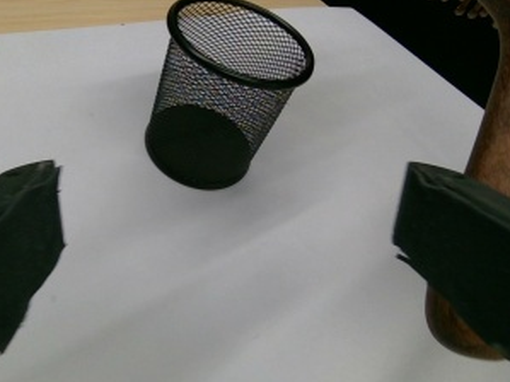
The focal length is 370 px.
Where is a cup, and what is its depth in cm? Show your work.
Location: (237, 60)
Edge pixels: (213, 187), (247, 3)
Apparent size = √((247 - 213)² + (187 - 3)²) = 187 px
True size ≈ 12.5 cm
Distance = focal length · true size / apparent size = 370 · 12.5 / 187 = 24.7 cm
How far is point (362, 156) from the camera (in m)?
0.34
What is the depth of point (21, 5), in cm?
36.5
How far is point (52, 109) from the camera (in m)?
0.27
